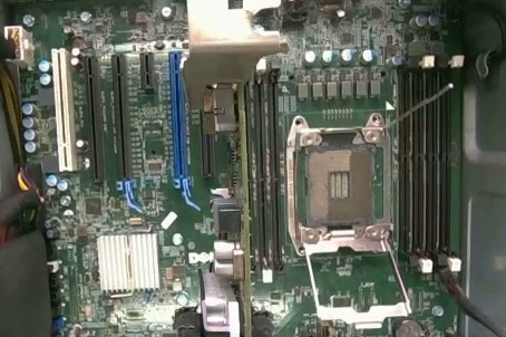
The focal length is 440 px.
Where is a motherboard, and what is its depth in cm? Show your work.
Position in the image: (143, 169)
Endpoints: (43, 169), (459, 156)
Apparent size = √((459 - 43)² + (169 - 156)²) = 416 px
Actual size ≈ 30.6 cm
Distance from the camera = focal length × actual size / apparent size = 440 × 30.6 / 416 = 32.4 cm
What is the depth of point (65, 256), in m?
0.332
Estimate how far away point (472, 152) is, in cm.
31.4
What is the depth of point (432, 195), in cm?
32.0
